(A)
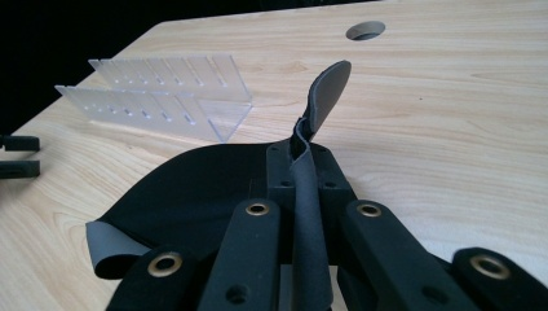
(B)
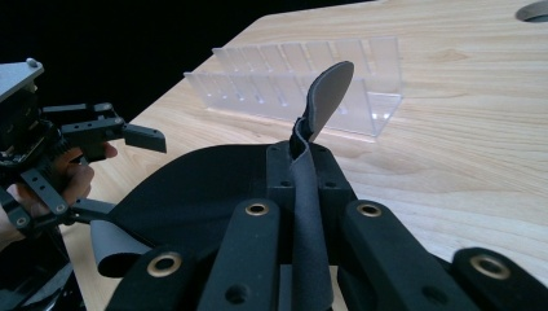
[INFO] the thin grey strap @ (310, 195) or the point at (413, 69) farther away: The point at (413, 69)
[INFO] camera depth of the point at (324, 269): 72 mm
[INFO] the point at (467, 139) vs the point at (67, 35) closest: The point at (467, 139)
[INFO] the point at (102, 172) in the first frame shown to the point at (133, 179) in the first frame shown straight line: 59 mm
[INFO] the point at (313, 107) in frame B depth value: 126 mm
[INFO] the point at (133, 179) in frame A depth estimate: 315 mm
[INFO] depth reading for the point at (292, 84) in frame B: 289 mm
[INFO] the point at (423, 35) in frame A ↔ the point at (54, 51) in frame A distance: 951 mm
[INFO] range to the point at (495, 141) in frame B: 219 mm
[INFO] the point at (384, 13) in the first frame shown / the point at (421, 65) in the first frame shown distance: 138 mm
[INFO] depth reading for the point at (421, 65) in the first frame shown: 291 mm
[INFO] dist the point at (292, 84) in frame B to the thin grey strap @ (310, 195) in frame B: 220 mm
